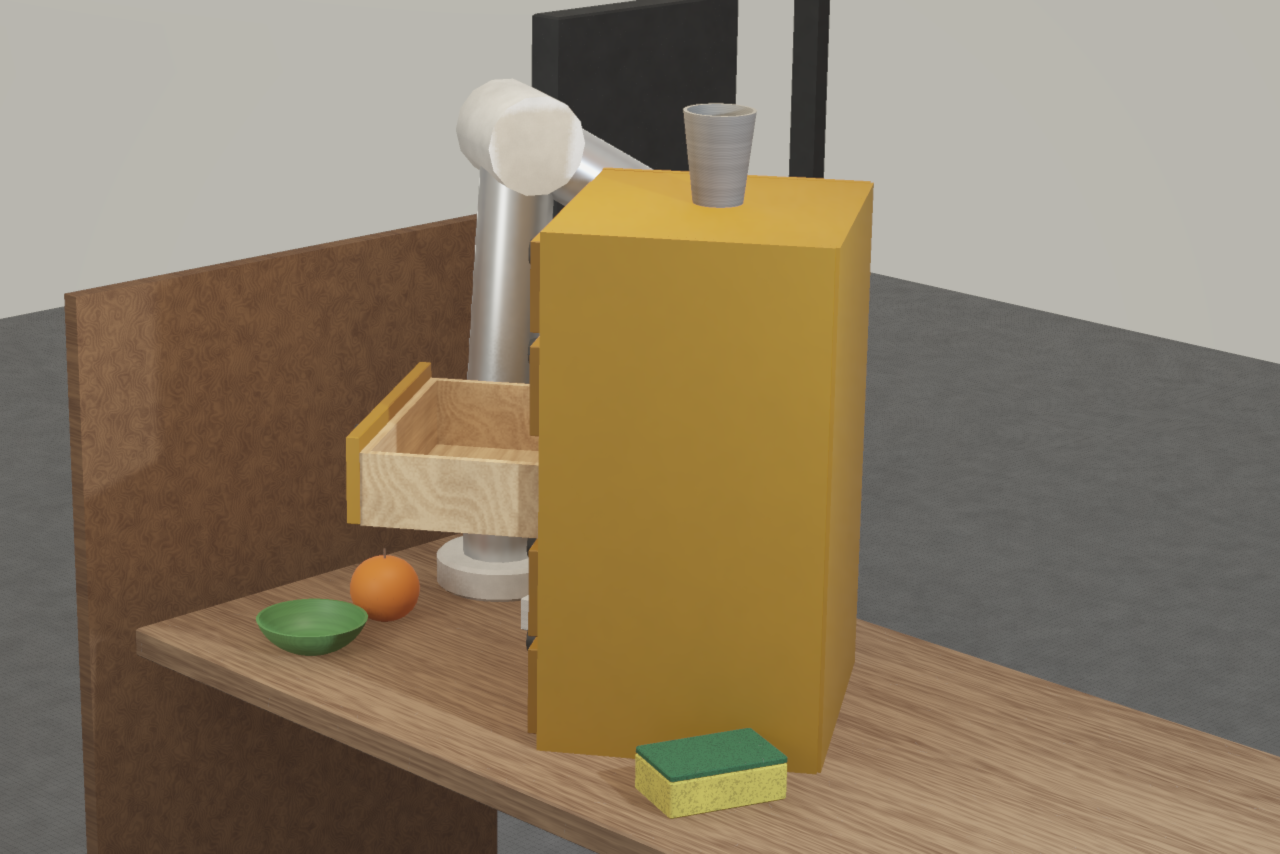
How far away does the sponge near 710,773 sit from the point where this was shot? Answer in meters.
I'd estimate 2.51 m.

Please identify which of the point at 522,576 and the cup near 719,152 is nearest the camera.
The cup near 719,152.

How far apart, point to point, are the point at 710,621 and the point at 619,703? Answer in meters.
Just about 0.12 m.

I want to know how far the bowl near 312,625 is from the camera. Answer in meters.
The bowl near 312,625 sits about 2.92 m away.

What is the depth value of the point at 346,567? Answer in meters.
Roughly 3.12 m from the viewpoint.

Report the depth value at the point at 620,779. Answer in meters.
The camera is 2.59 m from the point at 620,779.

Depth to the point at 693,657, please. Answer in meters.
2.59 m, roughly.

What is the direct line distance between the bowl near 312,625 and the cup near 719,152? Answer in meters.
Roughly 0.68 m.

